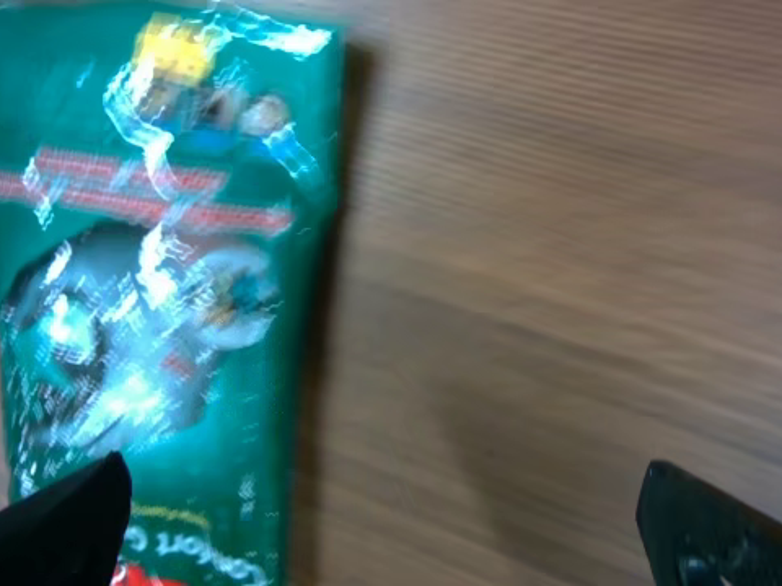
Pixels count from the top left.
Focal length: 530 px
Query: pointing at the teal packet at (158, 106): required horizontal and vertical move
Result: 6.7cm left, 5.6cm up
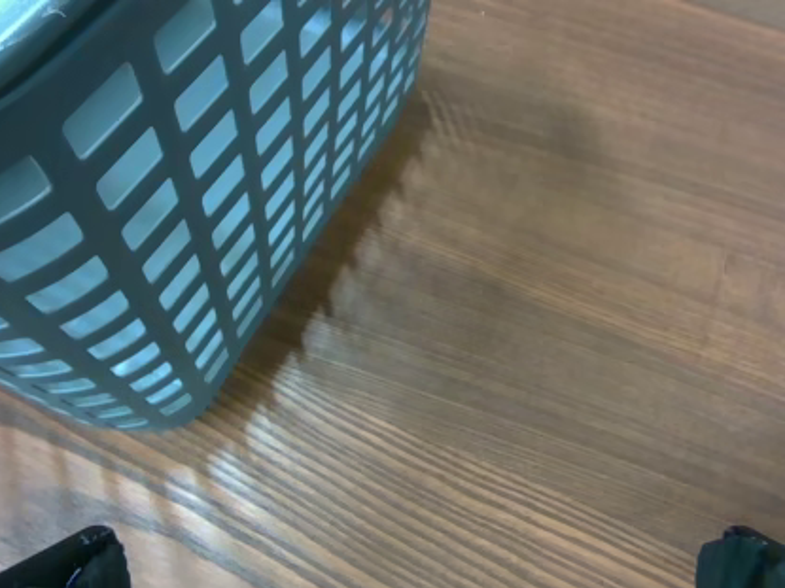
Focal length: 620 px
Query: pointing at the basket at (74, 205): required horizontal and vertical move
Result: 9.4cm left, 3.3cm up
